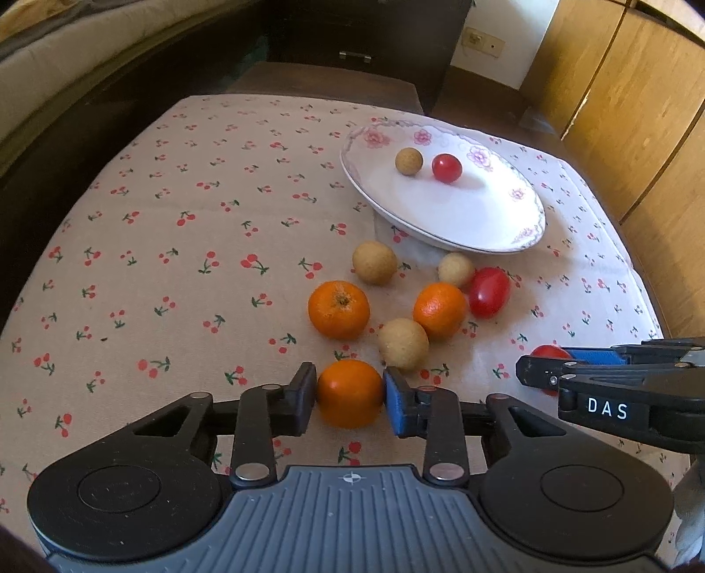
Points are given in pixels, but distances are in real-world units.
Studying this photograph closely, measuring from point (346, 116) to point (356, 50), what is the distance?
0.626 meters

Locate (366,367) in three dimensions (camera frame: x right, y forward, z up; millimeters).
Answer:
(6, 144, -29)

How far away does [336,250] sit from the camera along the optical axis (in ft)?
0.744

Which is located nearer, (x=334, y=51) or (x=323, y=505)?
(x=323, y=505)

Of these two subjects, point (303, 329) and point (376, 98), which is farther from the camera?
point (376, 98)

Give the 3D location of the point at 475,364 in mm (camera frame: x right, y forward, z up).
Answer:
(79, 197, -40)

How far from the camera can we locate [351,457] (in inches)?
6.07

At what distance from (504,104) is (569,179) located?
1.073 metres

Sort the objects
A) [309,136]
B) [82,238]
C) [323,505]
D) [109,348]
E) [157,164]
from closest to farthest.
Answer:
1. [323,505]
2. [109,348]
3. [82,238]
4. [157,164]
5. [309,136]

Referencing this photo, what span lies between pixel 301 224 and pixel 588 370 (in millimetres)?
205

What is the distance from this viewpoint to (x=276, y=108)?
0.341 meters

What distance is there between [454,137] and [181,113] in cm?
31.7

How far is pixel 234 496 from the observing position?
0.052 meters

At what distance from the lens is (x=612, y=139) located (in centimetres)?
62.7

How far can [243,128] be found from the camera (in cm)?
30.4

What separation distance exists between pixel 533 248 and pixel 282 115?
0.306 m

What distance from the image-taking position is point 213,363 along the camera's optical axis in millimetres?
167

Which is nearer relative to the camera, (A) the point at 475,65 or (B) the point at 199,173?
(B) the point at 199,173

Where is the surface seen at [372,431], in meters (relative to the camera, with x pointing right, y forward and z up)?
(0.011, 0.164, -0.068)

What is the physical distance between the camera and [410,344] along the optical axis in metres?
0.172

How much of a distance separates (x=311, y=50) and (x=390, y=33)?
227 mm

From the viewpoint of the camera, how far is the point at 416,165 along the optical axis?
0.276 metres

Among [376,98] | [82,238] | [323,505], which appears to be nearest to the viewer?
[323,505]
